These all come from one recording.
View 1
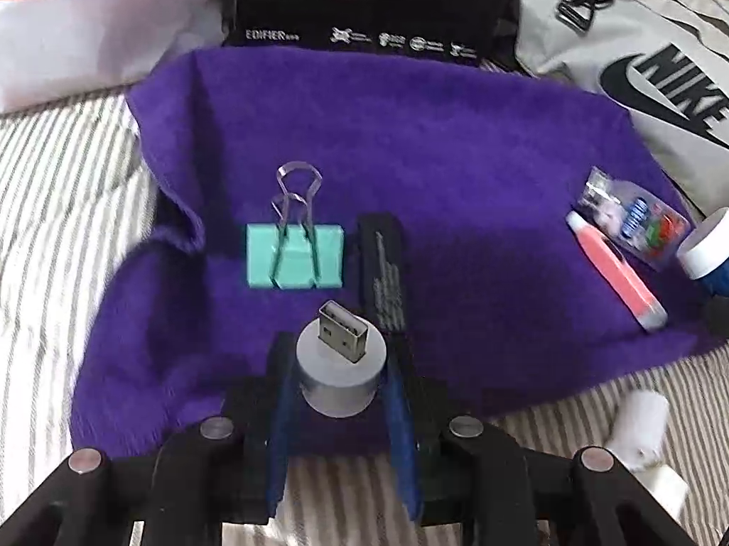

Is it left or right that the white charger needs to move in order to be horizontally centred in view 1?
left

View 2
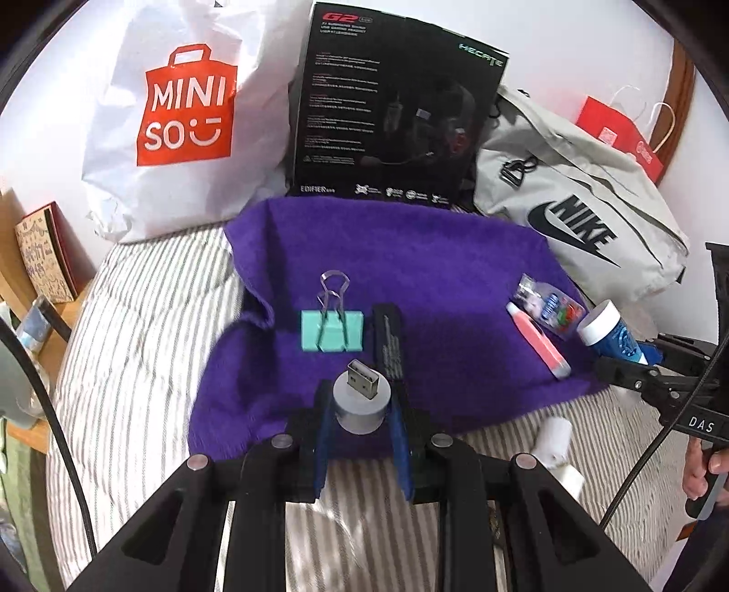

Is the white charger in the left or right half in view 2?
right

